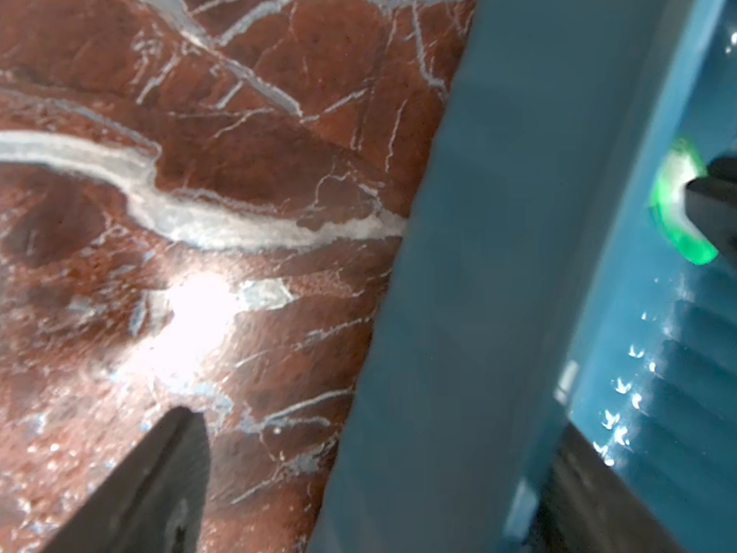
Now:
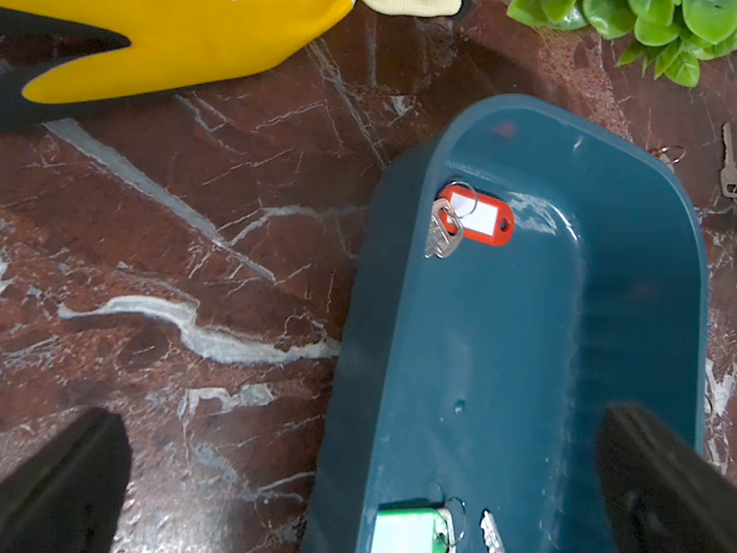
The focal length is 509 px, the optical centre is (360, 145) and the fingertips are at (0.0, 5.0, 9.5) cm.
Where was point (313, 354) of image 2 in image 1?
[359, 234]
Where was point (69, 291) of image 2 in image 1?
out of view
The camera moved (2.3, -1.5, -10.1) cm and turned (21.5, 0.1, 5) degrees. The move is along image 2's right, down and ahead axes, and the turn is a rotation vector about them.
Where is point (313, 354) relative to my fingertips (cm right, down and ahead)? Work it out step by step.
In image 1: (359, 234)
Lens distortion: small, but non-square pixels can throw off triangulation
Estimated depth: about 21.6 cm
Right of the camera: about -2.0 cm
Down from the camera: about 8.3 cm
Offset = (right, down, depth) - fingertips = (-2.0, 8.3, 21.6) - (0.0, 5.0, 9.5) = (-2.0, 3.3, 12.1) cm
Between the fingers? no
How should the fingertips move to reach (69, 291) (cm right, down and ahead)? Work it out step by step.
In image 1: out of view, so can't triangulate
Estimated depth: about 17.8 cm
Right of the camera: about -10.2 cm
Down from the camera: about 4.8 cm
Offset = (right, down, depth) - fingertips = (-10.2, 4.8, 17.8) - (0.0, 5.0, 9.5) = (-10.2, -0.2, 8.3) cm
Between the fingers? no
